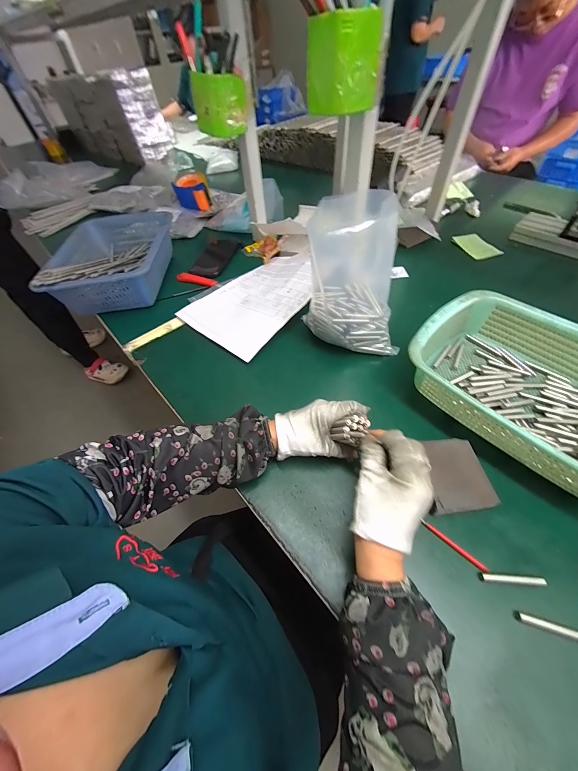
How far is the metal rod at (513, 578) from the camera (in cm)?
28.0
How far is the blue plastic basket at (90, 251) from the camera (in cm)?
65.3
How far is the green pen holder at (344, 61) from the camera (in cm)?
35.1
